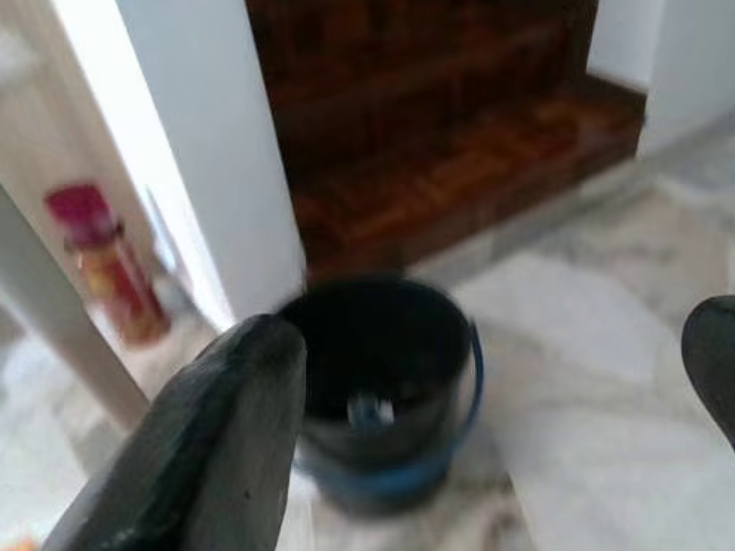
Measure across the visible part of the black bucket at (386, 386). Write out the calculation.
Real size ≈ 34.2 cm
Edge pixels: (374, 277), (400, 510)
Size in pixels = sqrt((400 - 374)^2 + (510 - 277)^2) = 234 px
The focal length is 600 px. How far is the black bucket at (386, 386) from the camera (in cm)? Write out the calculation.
Distance = focal length * real size / size in pixels = 600 * 34.2 / 234 = 87.7 cm
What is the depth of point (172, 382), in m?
0.074
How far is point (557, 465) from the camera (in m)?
0.958
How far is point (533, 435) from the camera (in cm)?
100.1
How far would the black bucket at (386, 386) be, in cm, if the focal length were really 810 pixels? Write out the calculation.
Distance = focal length * real size / size in pixels = 810 * 34.2 / 234 = 118.4 cm
